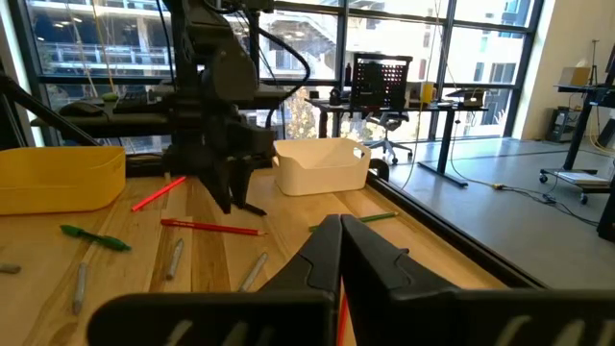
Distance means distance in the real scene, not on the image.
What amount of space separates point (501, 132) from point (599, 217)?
8.619 ft

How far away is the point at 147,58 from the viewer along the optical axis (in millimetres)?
3112

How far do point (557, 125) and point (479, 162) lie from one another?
1.938 metres

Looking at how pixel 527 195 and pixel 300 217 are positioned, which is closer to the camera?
pixel 300 217

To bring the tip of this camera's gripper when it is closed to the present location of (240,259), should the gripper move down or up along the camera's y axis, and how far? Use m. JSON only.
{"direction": "down", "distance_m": 0.094}

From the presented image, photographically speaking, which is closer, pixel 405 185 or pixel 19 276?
pixel 19 276

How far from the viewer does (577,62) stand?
4378 millimetres

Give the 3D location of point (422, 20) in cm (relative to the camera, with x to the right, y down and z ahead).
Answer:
(133.9, -187.7, 380.0)

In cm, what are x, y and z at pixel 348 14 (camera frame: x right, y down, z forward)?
(39.9, -180.8, 353.4)

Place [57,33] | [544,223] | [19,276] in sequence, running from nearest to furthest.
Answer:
[19,276] → [544,223] → [57,33]

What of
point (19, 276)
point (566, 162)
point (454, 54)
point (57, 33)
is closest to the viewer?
point (19, 276)

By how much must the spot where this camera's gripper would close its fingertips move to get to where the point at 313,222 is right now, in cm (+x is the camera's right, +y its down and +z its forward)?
(-1.0, 6.2, 40.0)

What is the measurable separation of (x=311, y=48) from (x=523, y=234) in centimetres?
276.9

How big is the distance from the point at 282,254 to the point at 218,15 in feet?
1.205

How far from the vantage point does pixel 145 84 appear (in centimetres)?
317.9

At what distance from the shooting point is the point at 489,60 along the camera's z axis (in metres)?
4.271

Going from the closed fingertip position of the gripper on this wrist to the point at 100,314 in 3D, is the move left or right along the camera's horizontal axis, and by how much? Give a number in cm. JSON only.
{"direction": "left", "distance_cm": 3.5}

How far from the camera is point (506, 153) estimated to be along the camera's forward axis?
4097 mm

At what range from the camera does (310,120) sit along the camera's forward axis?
351.3 cm

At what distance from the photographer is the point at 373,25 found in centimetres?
365.1

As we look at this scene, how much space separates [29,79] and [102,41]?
0.734m

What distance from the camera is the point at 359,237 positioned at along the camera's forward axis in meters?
0.085

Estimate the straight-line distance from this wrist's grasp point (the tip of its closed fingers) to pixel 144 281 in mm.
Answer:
340

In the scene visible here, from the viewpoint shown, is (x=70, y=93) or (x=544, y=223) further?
(x=70, y=93)

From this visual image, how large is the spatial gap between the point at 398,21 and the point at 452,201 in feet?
7.684

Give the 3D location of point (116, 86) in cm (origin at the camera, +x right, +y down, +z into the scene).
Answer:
(-198.6, -88.2, 311.3)

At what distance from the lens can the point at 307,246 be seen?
0.079 m
